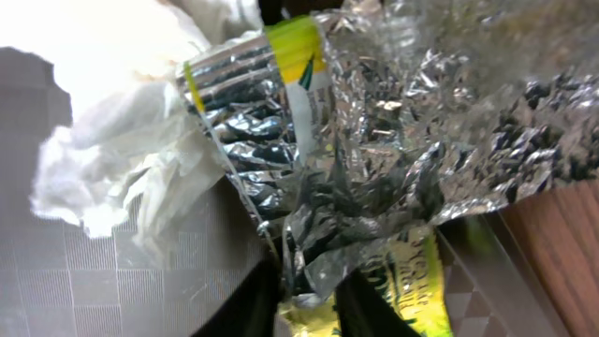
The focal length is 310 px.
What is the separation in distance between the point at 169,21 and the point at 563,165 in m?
0.093

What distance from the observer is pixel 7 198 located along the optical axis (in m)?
0.079

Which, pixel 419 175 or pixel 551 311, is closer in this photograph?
pixel 419 175

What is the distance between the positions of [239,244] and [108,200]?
3.8 centimetres

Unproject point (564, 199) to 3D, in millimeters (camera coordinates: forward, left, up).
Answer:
(115, -101, -12)

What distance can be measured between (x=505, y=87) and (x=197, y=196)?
7.8 cm

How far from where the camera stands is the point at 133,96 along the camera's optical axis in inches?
2.67

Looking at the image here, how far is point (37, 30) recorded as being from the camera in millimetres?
67

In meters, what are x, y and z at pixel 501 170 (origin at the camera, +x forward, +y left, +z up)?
(0.068, -0.045, 0.000)

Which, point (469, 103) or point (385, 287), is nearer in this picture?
point (469, 103)

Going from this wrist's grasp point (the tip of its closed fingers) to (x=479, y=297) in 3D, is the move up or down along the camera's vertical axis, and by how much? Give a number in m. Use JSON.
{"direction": "down", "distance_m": 0.019}

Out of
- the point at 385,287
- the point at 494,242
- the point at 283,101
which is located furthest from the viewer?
the point at 494,242

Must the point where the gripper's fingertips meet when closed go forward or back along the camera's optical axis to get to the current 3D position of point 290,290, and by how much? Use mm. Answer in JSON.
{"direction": "back", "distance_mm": 20}

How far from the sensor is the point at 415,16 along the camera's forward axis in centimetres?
6.1

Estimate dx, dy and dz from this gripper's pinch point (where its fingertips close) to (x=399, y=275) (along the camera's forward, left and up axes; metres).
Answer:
(-0.008, -0.029, 0.003)

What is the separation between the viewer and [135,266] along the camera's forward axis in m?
0.091

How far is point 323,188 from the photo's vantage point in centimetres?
6.9

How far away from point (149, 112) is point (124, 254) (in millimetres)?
46

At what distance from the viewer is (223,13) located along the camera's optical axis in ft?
0.230

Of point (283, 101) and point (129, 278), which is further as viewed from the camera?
point (129, 278)

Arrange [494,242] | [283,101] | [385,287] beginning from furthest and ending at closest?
[494,242], [385,287], [283,101]

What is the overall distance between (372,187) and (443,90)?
0.083ft

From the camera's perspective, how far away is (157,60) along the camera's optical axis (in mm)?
67

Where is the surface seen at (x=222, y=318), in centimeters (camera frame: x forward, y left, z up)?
(6.2, 1.6, -3.1)

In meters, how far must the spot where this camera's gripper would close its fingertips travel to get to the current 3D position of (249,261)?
0.016

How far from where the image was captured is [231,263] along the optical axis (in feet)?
0.315

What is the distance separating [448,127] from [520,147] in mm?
17
